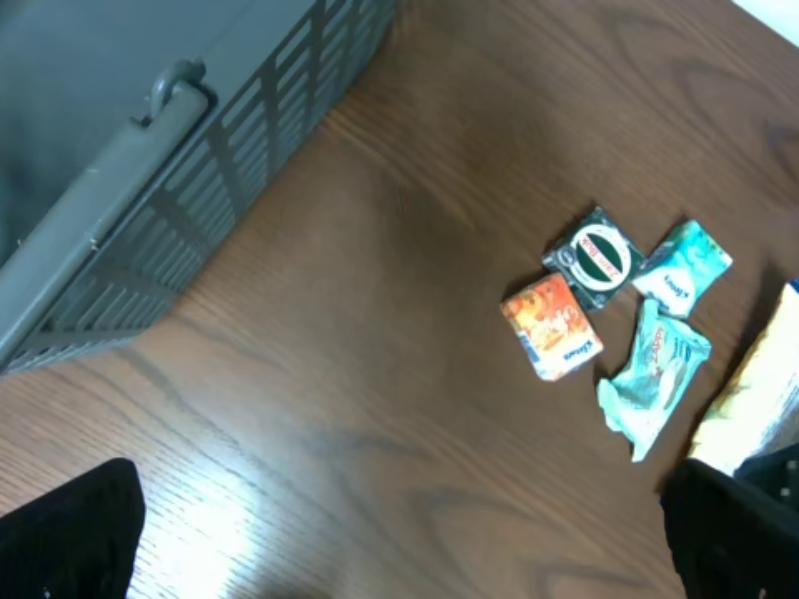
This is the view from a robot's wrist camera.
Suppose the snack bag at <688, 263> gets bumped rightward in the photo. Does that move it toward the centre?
no
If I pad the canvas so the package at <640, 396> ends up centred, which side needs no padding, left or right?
left
